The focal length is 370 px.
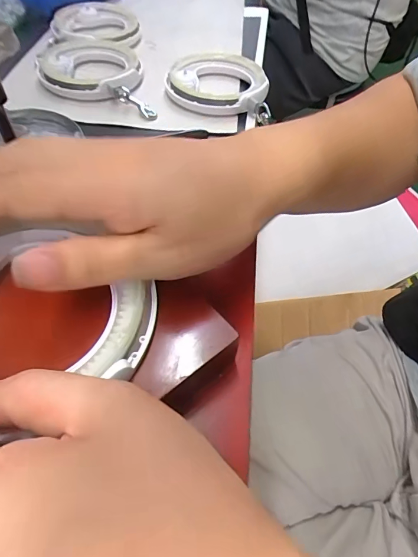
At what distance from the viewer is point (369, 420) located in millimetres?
355

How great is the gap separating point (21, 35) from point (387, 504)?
2.696 ft

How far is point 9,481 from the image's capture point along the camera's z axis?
0.289 ft

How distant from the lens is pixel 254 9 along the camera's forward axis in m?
0.65

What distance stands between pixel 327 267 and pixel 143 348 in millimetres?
686

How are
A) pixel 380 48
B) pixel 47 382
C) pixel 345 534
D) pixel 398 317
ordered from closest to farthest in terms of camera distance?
pixel 47 382
pixel 345 534
pixel 398 317
pixel 380 48

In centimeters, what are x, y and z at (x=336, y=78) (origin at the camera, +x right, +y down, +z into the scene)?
(36.6, -57.3, 104.6)

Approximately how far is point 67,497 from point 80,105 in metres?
0.46

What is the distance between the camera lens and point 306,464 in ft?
1.11

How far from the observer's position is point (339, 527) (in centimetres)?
34.4

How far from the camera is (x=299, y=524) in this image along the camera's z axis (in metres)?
0.34

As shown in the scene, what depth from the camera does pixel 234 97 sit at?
43.9 centimetres

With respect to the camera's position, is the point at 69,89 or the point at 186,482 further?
the point at 69,89

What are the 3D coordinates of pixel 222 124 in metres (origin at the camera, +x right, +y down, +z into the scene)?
(0.017, -0.193, 0.460)

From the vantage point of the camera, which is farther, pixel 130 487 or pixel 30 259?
pixel 30 259

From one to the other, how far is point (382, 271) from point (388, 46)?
65.3 centimetres

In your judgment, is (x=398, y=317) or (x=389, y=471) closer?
(x=389, y=471)

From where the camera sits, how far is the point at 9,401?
0.425ft

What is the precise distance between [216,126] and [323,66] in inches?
28.92

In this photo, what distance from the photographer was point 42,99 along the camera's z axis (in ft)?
1.51

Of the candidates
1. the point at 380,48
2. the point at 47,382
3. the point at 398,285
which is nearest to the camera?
the point at 47,382

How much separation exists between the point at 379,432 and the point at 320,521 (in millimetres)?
103

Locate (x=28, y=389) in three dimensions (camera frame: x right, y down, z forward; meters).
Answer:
(-0.064, 0.040, 0.130)
